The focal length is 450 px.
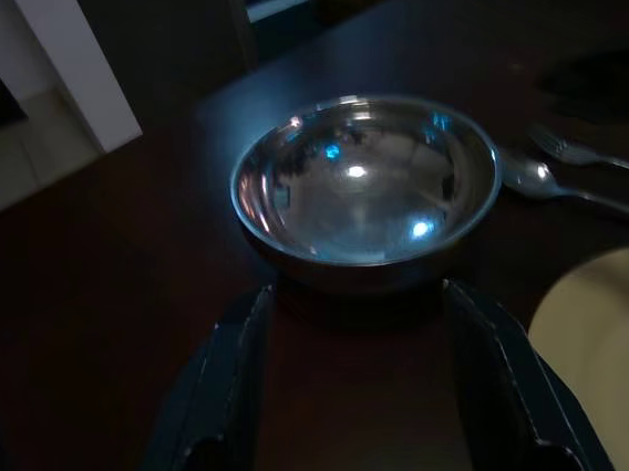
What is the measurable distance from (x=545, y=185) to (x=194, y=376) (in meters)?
0.288

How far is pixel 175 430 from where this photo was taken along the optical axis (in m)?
0.066

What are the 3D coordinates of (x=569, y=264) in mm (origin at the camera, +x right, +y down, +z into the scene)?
(151, 17, 266)

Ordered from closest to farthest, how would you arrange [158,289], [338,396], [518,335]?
[518,335]
[338,396]
[158,289]

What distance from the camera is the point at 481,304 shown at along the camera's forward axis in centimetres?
9.2

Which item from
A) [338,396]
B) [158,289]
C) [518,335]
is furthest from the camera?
[158,289]

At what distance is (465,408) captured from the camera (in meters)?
0.093

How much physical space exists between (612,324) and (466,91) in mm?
253

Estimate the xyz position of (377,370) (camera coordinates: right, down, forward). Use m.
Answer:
(0.032, 0.071, 0.234)

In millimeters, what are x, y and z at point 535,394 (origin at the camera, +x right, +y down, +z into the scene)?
(34, 25, 69)

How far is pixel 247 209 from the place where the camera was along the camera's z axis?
0.280m

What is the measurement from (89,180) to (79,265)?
0.356 ft

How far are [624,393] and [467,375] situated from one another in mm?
168

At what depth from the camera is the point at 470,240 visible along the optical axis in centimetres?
24.1

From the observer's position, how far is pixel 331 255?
28.7 centimetres

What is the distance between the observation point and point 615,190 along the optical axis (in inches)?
11.89

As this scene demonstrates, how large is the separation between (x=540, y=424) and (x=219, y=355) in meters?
0.052

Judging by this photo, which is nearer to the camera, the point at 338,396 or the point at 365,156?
the point at 338,396

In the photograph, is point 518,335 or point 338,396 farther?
point 338,396

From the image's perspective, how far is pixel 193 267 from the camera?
0.307 meters

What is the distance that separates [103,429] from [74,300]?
102mm

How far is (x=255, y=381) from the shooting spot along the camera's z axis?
0.086m

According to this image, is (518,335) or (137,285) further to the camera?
(137,285)
